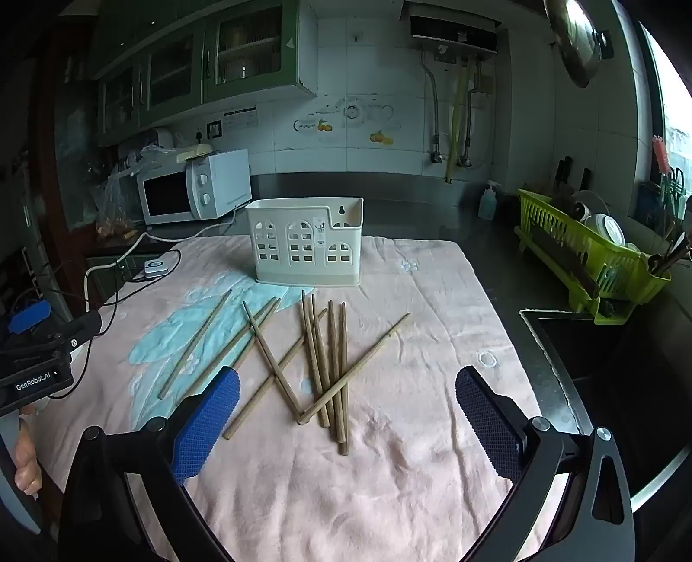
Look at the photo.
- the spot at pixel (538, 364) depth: 31.5 cm.
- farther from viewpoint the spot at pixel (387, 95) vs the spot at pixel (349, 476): The spot at pixel (387, 95).
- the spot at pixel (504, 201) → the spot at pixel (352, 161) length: 66.7 cm.
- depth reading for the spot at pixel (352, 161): 106.2 cm.
